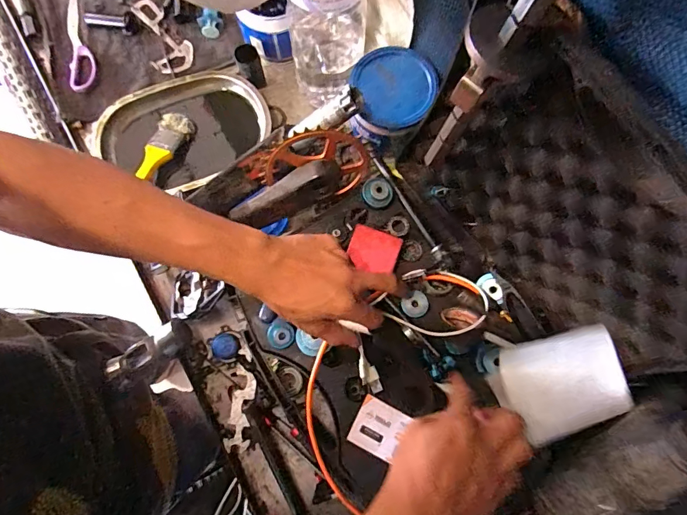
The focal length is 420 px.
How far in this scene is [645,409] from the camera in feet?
1.163

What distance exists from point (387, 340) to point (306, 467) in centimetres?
17.3

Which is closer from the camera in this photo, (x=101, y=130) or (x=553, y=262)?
(x=553, y=262)

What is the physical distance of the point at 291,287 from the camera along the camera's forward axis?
38.4cm

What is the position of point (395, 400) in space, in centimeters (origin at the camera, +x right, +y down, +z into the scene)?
(5.5, 15.1, 44.6)

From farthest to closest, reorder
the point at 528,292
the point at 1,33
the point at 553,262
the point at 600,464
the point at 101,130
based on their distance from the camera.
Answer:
the point at 1,33 > the point at 101,130 > the point at 528,292 > the point at 553,262 > the point at 600,464

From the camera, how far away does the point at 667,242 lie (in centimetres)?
30.9

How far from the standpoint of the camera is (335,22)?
56.6 cm

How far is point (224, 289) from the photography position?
46.4 centimetres

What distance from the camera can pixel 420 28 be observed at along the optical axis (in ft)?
1.564

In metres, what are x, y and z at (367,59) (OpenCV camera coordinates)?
(0.029, -0.236, 0.505)

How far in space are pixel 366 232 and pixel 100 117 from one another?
0.381 m

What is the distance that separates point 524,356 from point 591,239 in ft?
0.418

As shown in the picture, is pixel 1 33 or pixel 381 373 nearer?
pixel 381 373

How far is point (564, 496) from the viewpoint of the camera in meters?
0.380

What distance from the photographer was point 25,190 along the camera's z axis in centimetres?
30.9

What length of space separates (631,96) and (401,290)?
275 mm

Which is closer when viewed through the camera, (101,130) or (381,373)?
(381,373)

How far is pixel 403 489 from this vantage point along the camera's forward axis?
350mm

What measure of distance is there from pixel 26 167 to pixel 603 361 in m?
0.493

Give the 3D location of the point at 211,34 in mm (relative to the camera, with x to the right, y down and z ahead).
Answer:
(-189, -319, 606)

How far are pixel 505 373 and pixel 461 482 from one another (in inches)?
4.50

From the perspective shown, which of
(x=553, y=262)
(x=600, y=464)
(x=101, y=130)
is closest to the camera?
(x=600, y=464)
